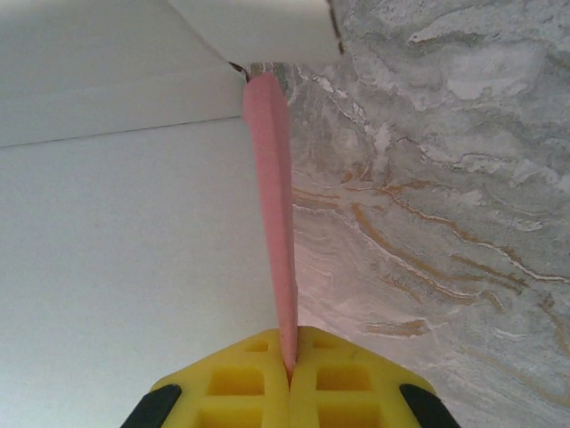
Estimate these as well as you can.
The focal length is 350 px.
Question: Need depth of the spot at pixel column 448, row 398 from the camera.
Answer: 12.4 centimetres

Question: Quick one: depth of the spot at pixel column 436, row 106?
Answer: 11.3 centimetres

Question: Give me the depth of the spot at pixel column 551, row 325.
Answer: 10.3 centimetres

Question: The spot at pixel column 401, row 275 is how far from the spot at pixel column 508, row 115?
Answer: 6.3 centimetres

Question: Compare the depth of the spot at pixel column 508, row 115 and the spot at pixel column 302, row 391; which is closer to the camera?
Answer: the spot at pixel column 302, row 391

Question: How far do you reckon the spot at pixel column 436, row 106 is from the spot at pixel column 419, row 69?
Answer: 1.4 centimetres

